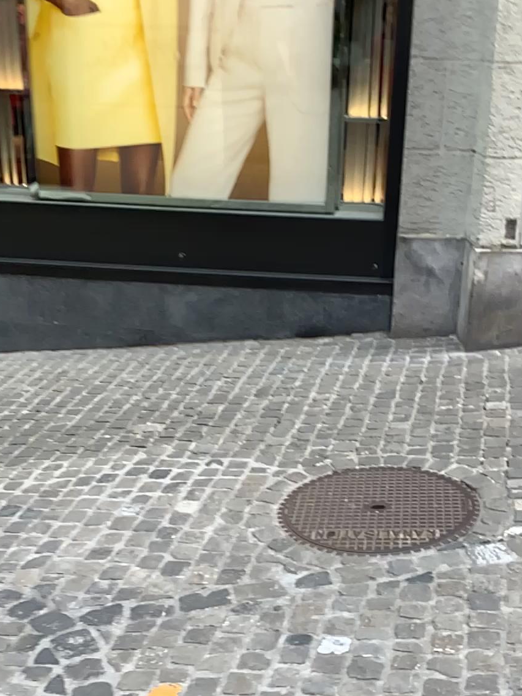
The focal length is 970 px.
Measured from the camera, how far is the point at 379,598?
2.85 m

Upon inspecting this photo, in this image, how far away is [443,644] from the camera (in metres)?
2.57

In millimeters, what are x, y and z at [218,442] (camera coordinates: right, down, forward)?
(-183, 410, 4192)

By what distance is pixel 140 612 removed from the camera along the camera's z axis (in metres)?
2.90

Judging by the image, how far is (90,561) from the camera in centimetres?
325

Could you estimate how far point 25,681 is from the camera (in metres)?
2.58

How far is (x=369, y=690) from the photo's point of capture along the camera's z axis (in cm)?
240

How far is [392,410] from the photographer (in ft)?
14.3

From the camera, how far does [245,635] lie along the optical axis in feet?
8.91

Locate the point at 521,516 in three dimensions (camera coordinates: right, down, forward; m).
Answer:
(0.89, 0.58, 3.28)

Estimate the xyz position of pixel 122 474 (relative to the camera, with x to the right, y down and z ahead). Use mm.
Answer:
(-563, 516, 3947)

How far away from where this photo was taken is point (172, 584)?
120 inches
